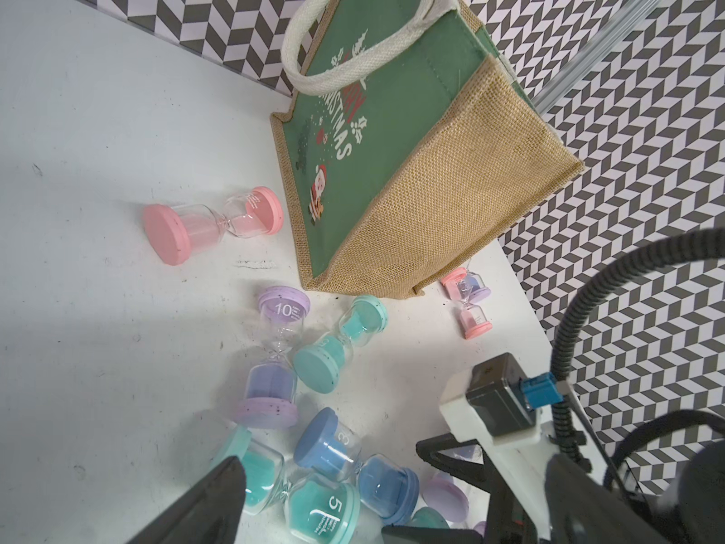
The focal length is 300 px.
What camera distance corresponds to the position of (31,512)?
0.498 ft

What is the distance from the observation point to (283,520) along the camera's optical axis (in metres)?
0.21

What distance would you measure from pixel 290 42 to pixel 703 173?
0.69 metres

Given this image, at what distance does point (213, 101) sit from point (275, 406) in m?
0.33

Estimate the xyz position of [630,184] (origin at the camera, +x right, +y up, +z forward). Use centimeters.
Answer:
(52.6, 16.0, 58.6)

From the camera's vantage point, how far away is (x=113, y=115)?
27.9cm

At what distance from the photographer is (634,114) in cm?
58.3

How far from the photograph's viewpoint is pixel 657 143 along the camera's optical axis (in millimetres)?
557

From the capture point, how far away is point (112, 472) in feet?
0.57

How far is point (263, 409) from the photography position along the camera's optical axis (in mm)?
209

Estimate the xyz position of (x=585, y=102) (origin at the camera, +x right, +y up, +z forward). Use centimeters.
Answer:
(47.6, 33.8, 64.5)

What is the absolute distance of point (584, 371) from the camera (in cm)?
63.7

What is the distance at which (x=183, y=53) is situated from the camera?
36.3 centimetres

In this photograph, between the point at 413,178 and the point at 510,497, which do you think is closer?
the point at 510,497

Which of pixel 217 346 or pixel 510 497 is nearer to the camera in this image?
pixel 510 497

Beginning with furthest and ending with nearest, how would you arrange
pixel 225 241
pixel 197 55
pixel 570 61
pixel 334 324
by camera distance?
1. pixel 570 61
2. pixel 197 55
3. pixel 334 324
4. pixel 225 241

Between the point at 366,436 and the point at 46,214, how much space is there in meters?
0.29

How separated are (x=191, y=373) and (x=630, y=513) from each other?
24.1cm

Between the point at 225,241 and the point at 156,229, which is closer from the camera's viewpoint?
the point at 156,229

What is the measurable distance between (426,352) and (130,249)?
0.32m

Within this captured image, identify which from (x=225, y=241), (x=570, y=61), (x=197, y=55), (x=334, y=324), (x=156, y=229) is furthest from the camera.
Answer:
(x=570, y=61)

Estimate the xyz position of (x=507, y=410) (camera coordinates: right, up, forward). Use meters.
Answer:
(0.077, -0.069, 0.157)

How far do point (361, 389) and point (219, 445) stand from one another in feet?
0.44
